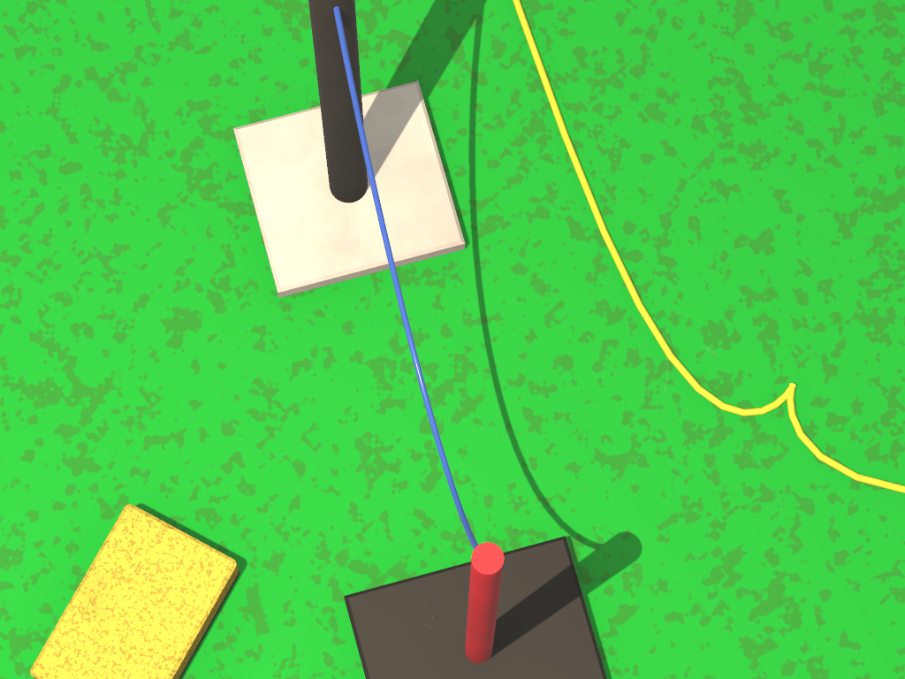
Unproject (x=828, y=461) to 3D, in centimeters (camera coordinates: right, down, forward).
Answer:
(21.1, 6.8, 164.1)

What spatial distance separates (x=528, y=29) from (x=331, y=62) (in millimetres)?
286

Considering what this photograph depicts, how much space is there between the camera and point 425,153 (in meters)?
1.67

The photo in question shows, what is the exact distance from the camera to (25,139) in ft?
5.55

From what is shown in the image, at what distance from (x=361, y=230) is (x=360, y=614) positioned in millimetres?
221

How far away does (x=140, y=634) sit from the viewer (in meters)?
1.59

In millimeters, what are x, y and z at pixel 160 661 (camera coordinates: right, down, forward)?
(-158, 175, 1584)

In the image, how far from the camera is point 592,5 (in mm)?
1714

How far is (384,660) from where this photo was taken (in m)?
1.60

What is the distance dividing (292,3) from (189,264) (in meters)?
0.17

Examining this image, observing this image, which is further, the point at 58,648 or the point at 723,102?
the point at 723,102

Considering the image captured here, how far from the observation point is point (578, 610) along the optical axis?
63.29 inches

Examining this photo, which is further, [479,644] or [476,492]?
[476,492]

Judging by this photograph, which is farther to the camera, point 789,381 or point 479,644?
point 789,381

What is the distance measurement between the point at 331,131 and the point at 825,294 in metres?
0.31

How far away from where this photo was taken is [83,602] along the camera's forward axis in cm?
159.2

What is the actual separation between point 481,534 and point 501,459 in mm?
44

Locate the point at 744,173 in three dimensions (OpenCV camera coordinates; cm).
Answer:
(16.9, -9.6, 168.8)

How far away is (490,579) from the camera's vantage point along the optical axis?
134.7cm

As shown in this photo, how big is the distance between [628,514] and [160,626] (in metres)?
0.27

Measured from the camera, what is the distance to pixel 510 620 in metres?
1.61
